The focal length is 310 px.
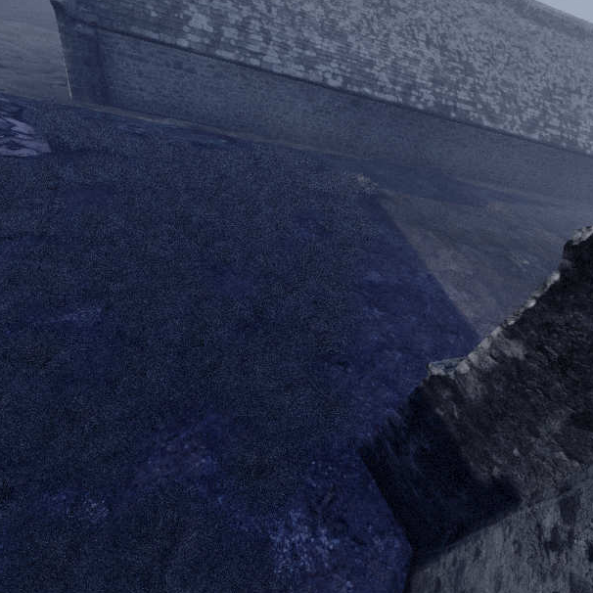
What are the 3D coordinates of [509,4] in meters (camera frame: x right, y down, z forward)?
(12.81, -17.59, 18.40)

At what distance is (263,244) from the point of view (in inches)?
320

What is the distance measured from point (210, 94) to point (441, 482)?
55.2 feet

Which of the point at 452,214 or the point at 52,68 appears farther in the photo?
the point at 52,68

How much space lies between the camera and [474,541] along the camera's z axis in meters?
3.02

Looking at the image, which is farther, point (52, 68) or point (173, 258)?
point (52, 68)

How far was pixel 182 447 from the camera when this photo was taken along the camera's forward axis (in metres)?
4.36

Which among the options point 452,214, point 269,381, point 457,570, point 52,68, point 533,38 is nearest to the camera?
point 457,570

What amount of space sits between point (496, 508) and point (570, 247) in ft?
8.10

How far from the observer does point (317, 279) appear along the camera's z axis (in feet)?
24.4

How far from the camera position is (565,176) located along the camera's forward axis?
1994cm

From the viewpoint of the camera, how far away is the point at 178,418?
4.63m

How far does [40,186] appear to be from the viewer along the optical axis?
24.6 ft

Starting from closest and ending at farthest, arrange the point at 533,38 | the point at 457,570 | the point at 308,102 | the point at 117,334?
the point at 457,570 → the point at 117,334 → the point at 308,102 → the point at 533,38

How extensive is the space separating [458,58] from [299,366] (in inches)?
802

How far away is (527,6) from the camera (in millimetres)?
18675

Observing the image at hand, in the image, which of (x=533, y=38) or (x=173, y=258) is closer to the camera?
(x=173, y=258)

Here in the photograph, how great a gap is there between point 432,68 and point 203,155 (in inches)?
533

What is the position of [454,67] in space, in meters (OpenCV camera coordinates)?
(8.59, -12.48, 16.71)

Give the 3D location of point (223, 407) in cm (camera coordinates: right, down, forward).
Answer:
(-110, 168, 478)

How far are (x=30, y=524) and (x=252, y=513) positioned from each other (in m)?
2.38

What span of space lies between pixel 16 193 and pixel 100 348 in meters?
4.77

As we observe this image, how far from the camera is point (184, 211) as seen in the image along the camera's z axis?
27.9 feet
